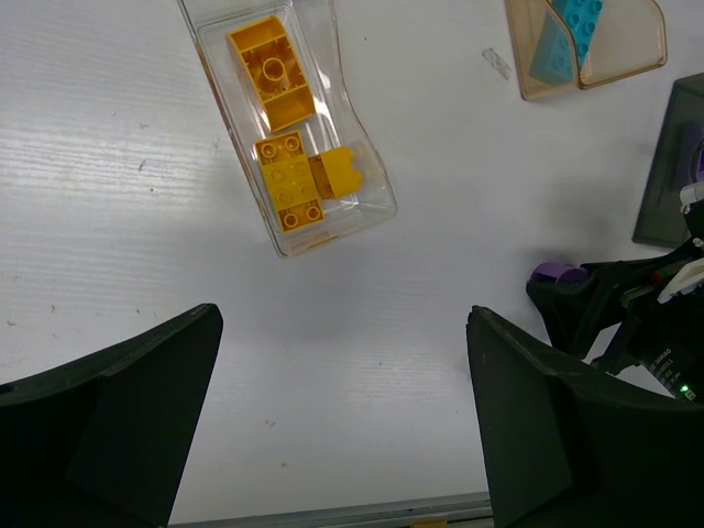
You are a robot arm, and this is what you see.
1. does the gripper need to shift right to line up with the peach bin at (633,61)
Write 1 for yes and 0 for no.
1
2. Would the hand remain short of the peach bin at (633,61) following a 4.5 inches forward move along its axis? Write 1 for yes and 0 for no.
1
